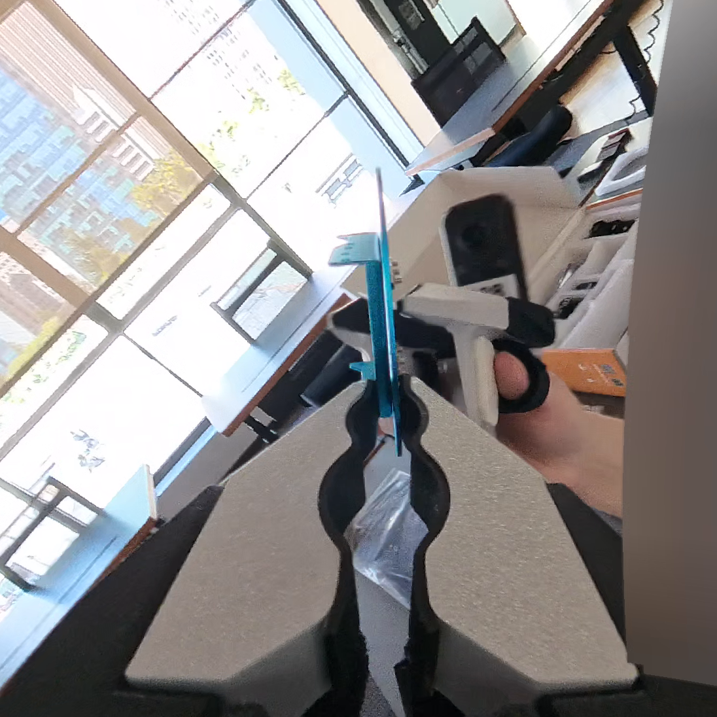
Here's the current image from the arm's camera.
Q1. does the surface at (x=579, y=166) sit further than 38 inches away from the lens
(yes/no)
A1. yes

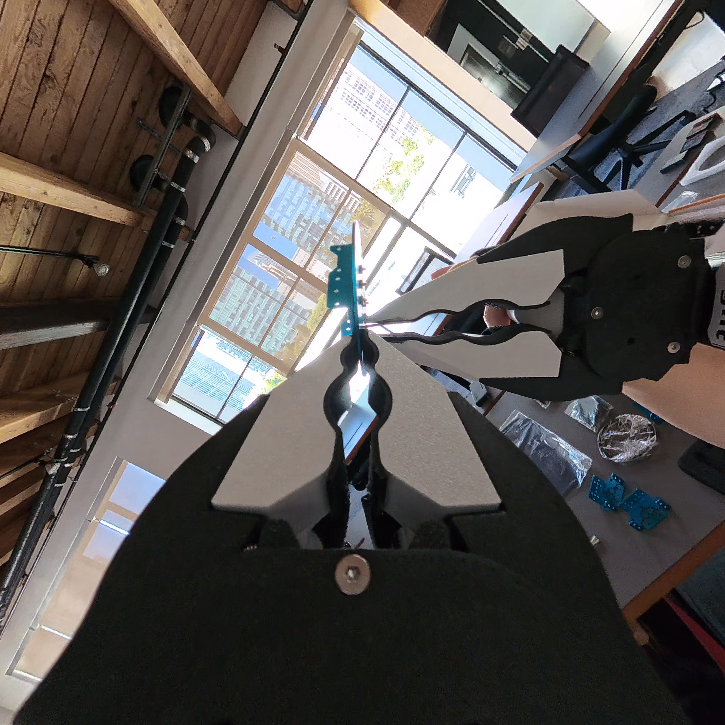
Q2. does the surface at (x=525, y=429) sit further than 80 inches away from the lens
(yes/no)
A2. no

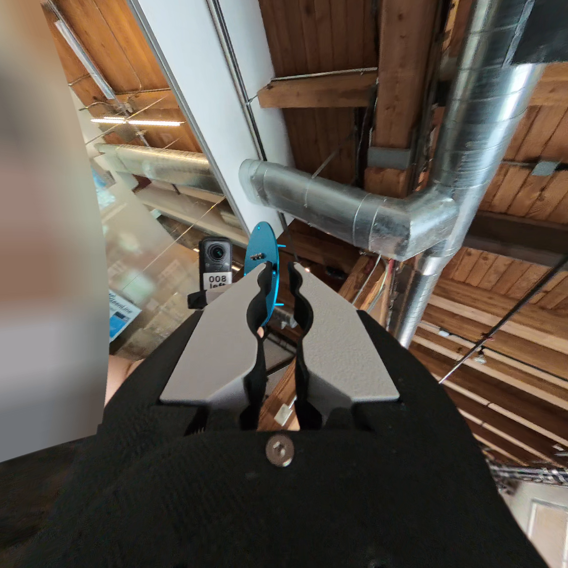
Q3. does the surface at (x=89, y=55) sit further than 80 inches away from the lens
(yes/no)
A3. yes

